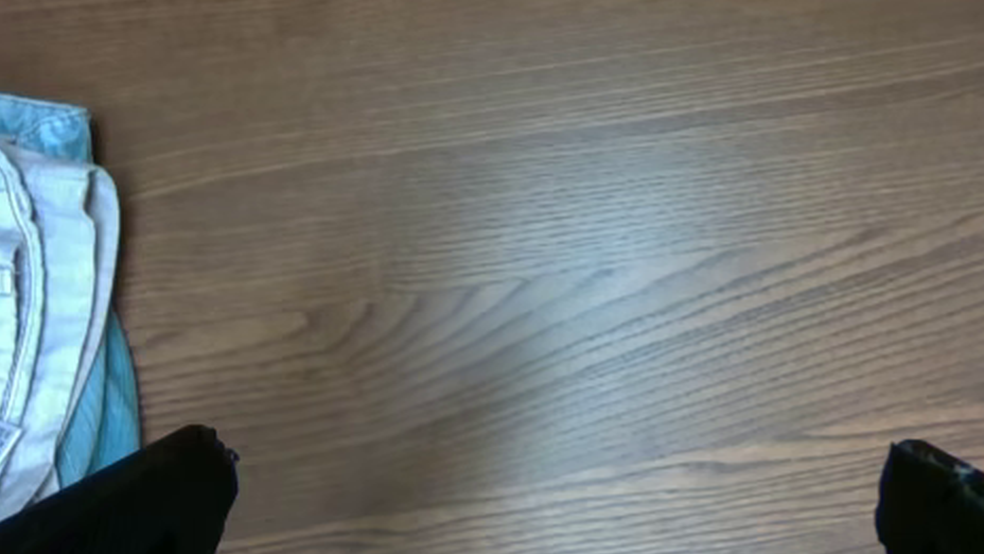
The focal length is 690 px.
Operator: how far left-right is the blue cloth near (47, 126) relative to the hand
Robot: Left: 27.5 centimeters.
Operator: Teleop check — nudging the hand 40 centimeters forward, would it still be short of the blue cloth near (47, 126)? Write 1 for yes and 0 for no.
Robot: 0
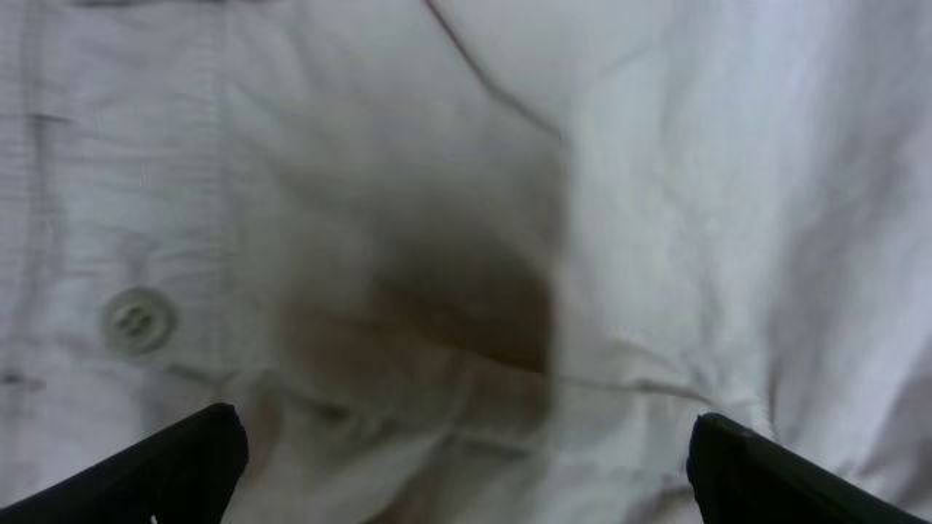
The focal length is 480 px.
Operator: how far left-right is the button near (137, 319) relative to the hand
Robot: Left: 9.5 centimeters.
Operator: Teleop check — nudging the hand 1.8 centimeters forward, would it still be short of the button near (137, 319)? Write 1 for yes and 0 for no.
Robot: 1
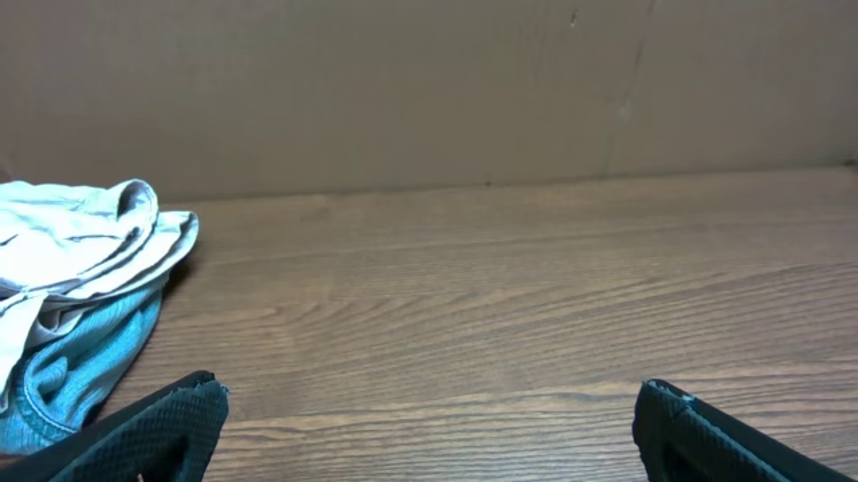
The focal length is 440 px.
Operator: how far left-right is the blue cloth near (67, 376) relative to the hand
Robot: Left: 23.2 centimeters.
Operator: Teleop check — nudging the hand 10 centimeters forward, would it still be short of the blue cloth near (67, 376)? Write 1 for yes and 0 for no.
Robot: 1
